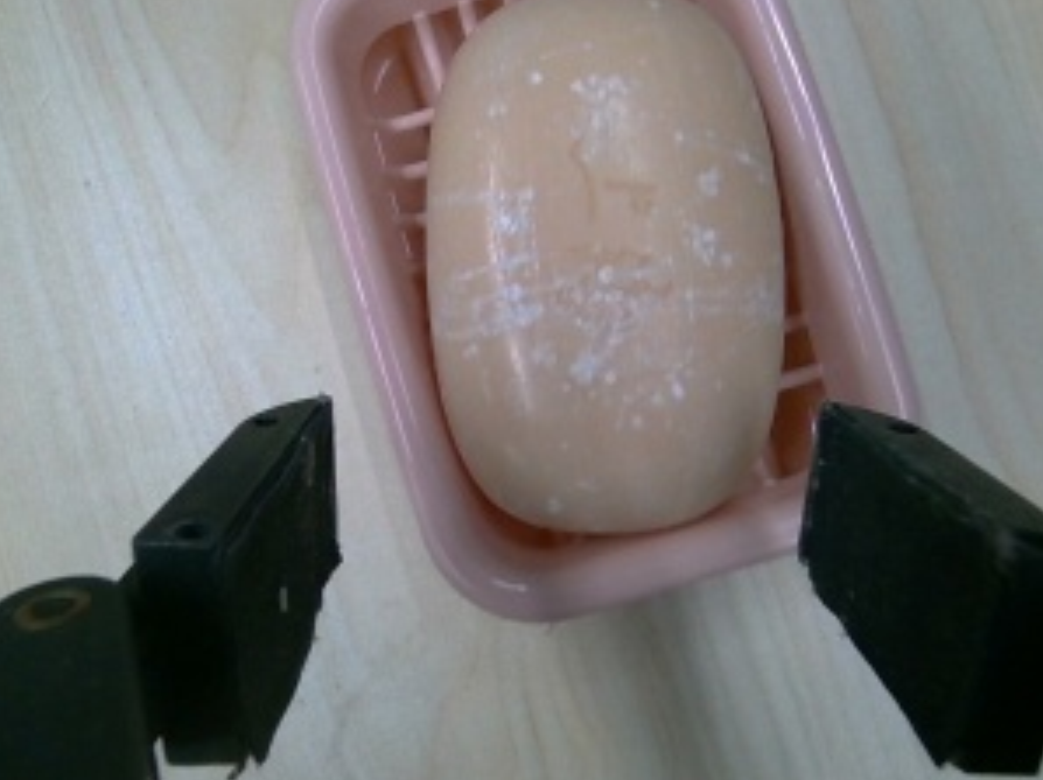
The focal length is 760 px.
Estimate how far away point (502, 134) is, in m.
0.118
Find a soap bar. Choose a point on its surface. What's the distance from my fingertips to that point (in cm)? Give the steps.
Where the fingertips would meet: pixel (556, 435), depth ~ 11.2 cm
Soap bar: pixel (603, 201), depth ~ 11.5 cm
Forward = object depth - fingertip depth = 11.5 - 11.2 = 0.3 cm
Right of the fingertips ~ 0.8 cm
Down from the fingertips ~ -3.5 cm
Total distance = sqrt(forward**2 + right**2 + down**2) = sqrt(0.3**2 + 0.8**2 + (-3.5)**2) = 3.6 cm
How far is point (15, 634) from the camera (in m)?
0.062
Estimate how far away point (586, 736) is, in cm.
15.5
